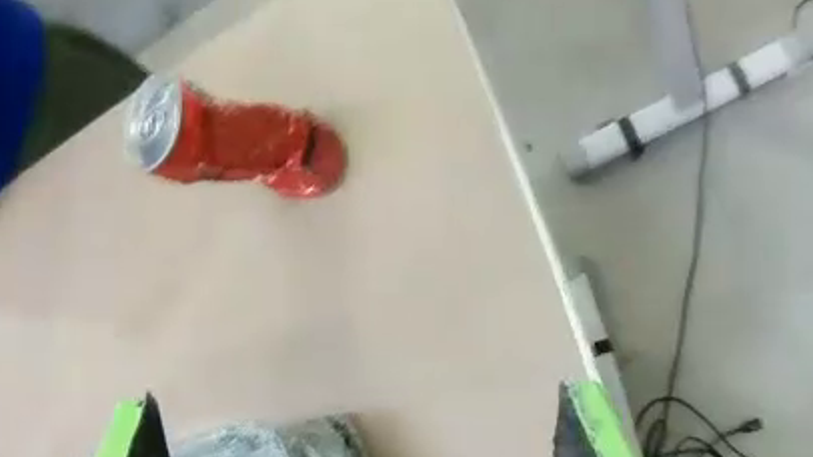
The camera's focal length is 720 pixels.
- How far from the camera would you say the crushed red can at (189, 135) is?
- ~34.5 cm
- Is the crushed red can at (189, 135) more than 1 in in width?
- yes
